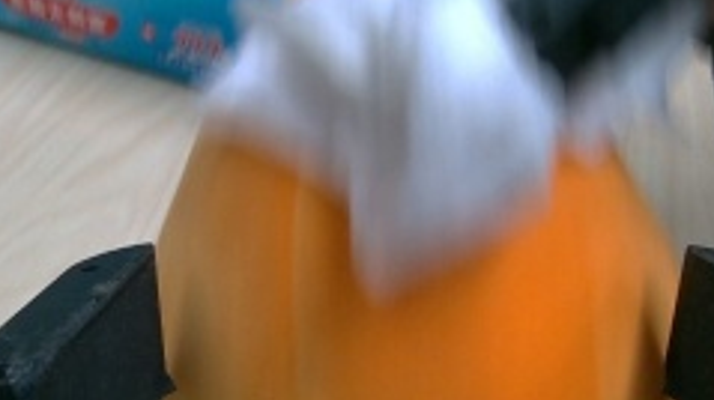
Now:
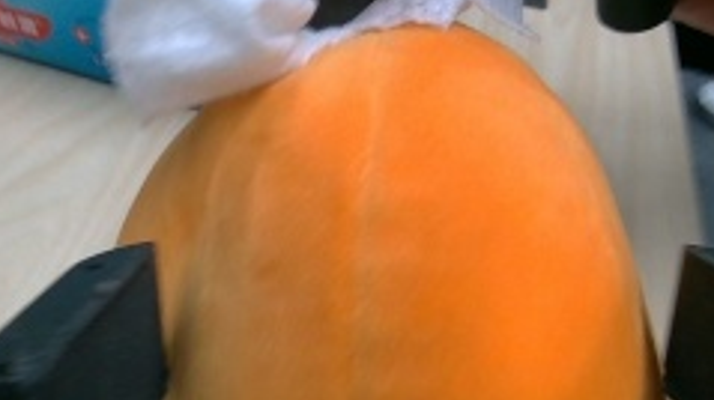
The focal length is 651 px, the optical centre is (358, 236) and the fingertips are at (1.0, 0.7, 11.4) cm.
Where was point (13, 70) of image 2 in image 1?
[78, 64]
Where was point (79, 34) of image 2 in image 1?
[145, 32]
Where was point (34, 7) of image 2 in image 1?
[103, 6]
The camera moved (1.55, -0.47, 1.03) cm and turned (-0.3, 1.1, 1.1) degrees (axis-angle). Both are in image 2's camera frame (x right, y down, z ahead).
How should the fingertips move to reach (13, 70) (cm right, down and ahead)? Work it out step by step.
Match in image 1: (78, 64)
Lens distortion: small
Without the rotation = (78, 64) rotated by (0.3, -1.1, -1.1) degrees = (59, 64)
Parallax in x = 59 - 13 = 46 px
Pixels from centre = 59 - 358 = -299 px
Depth = (focal length · move right - pixels from centre · move ahead) / parallax = (651 · 1.55 - (-299) · 1.03) / 46 = (1009.05 - (-307.97)) / 46 = 1317.02 / 46 = 28.6 cm
Right of the camera ≈ -15.3 cm
Down from the camera ≈ -7.4 cm
Offset = (right, down, depth) - fingertips = (-15.3, -7.4, 28.6) - (1.0, 0.7, 11.4) = (-16.3, -8.1, 17.2) cm
Between the fingers? no
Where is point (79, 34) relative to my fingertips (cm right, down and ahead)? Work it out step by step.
Match in image 1: (145, 32)
Lens distortion: small
Without the rotation = (145, 32) rotated by (0.3, -1.1, -1.1) degrees = (127, 31)
Parallax in x = 127 - 79 = 48 px
Pixels from centre = 127 - 358 = -231 px
Depth = (focal length · move right - pixels from centre · move ahead) / parallax = (651 · 1.55 - (-231) · 1.03) / 48 = (1009.05 - (-237.93)) / 48 = 1246.98 / 48 = 26.0 cm
Right of the camera = (x - centre x) · depth / focal length = (79 - 358) · 26.0 / 651 = -11.1 cm
Down from the camera = (y - centre y) · depth / focal length = (34 - 236) · 26.0 / 651 = -8.1 cm
Offset = (right, down, depth) - fingertips = (-11.1, -8.1, 26.0) - (1.0, 0.7, 11.4) = (-12.1, -8.8, 14.6) cm
Between the fingers? no
